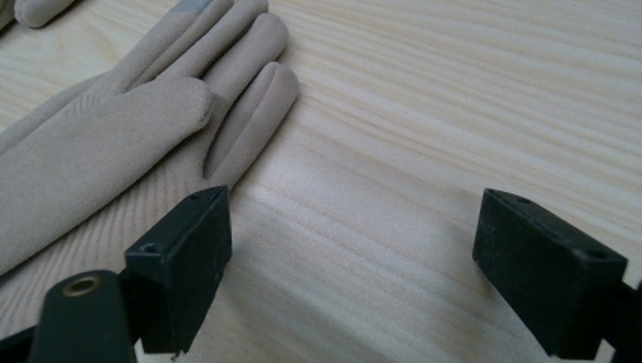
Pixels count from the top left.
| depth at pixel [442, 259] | 4 in |
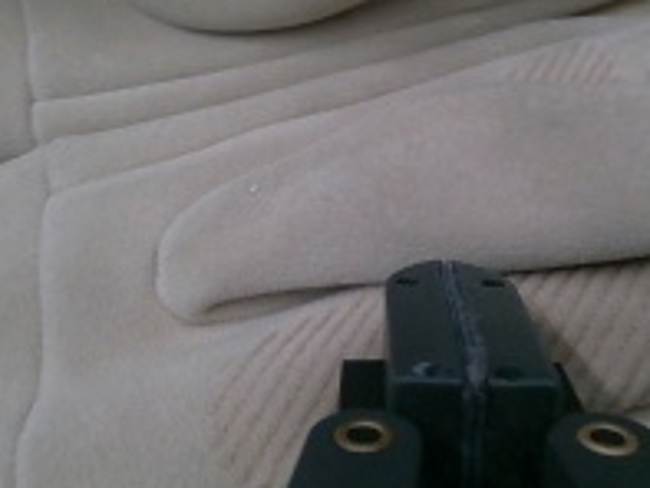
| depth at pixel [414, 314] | 3 in |
